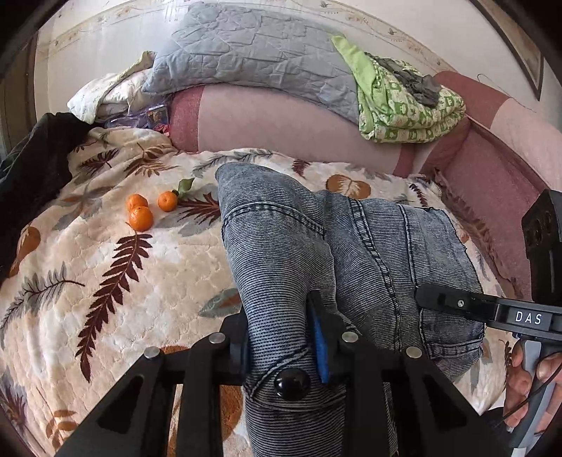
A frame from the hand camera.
1. From the camera's point of view, is pixel [278, 151] or pixel [106, 160] farther away?
A. pixel [106, 160] B. pixel [278, 151]
B.
2. From the camera's point of view, is pixel [171, 87] or pixel [164, 335] farther away?
A. pixel [164, 335] B. pixel [171, 87]
B.
3. From the camera's point of view, is pixel [214, 128] or pixel [211, 176] farther away?
A. pixel [214, 128] B. pixel [211, 176]
A.
4. what depth is pixel [319, 114] at
A. 50.4 centimetres B. 27.3 centimetres C. 8.0 centimetres D. 14.8 centimetres
A.
5. How distant is pixel [106, 160] from pixel [164, 335]?
A. 22.6 centimetres B. 44.6 centimetres
B.
